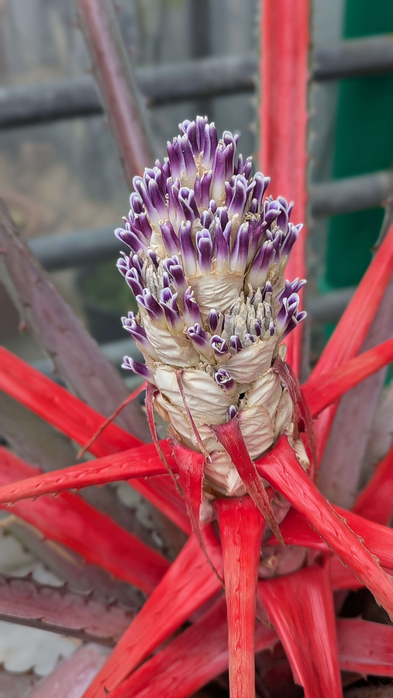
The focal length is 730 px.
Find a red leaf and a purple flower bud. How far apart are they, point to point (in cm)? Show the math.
Red leaf: pixel (245, 469), depth ≈ 43.2 cm
Purple flower bud: pixel (218, 174), depth ≈ 44.5 cm
Offset across the image ≈ 18.0 cm
Depth offset = 44.5 − 43.2 = 1.3 cm
Distance = √(offset across the image² + depth offset²) = √(18.0² + 1.3²) = 18.0 cm
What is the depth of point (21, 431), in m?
0.59
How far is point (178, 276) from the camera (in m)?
0.43
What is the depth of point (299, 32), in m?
0.60
